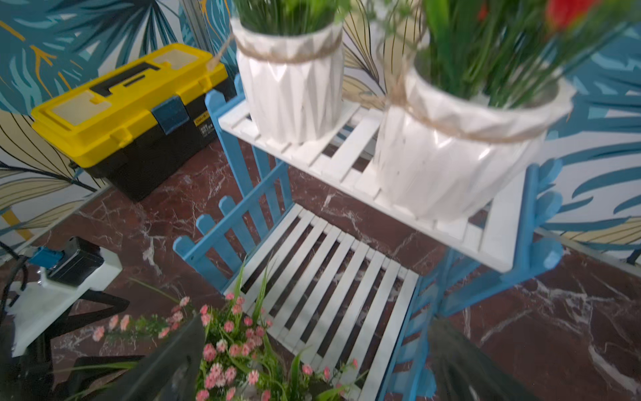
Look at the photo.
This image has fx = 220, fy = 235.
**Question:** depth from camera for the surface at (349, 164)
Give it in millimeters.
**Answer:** 195

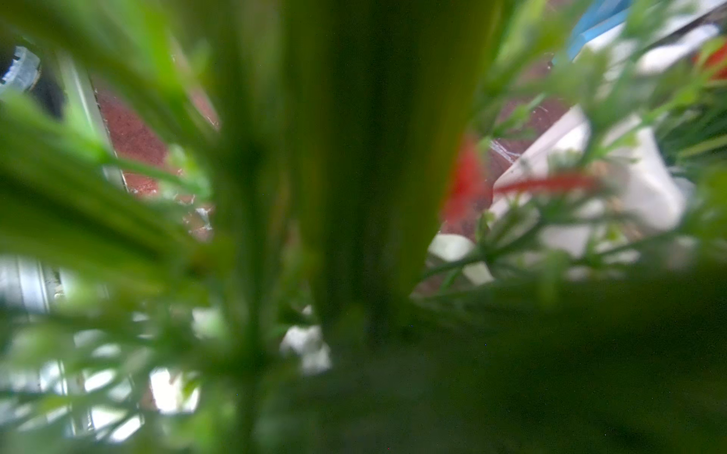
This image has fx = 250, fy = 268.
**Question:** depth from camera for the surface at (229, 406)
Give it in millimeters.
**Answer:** 73

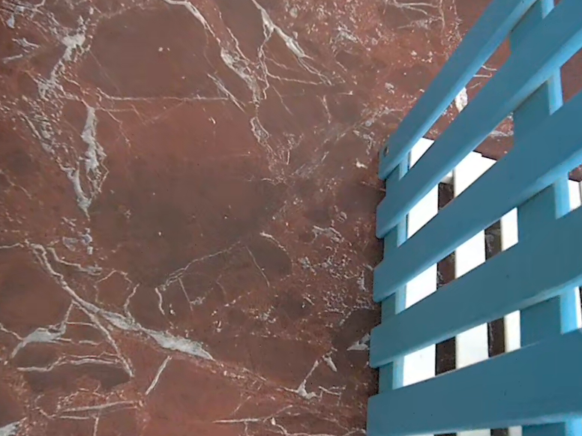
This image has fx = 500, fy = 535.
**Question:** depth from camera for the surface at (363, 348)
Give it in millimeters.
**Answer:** 297

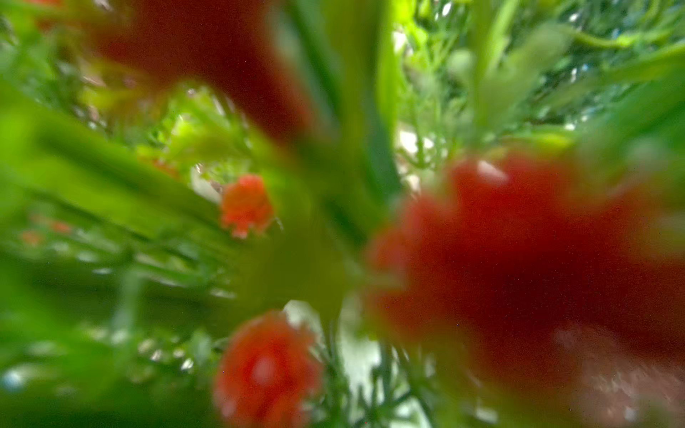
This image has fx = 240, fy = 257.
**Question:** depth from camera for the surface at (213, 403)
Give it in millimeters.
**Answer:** 99

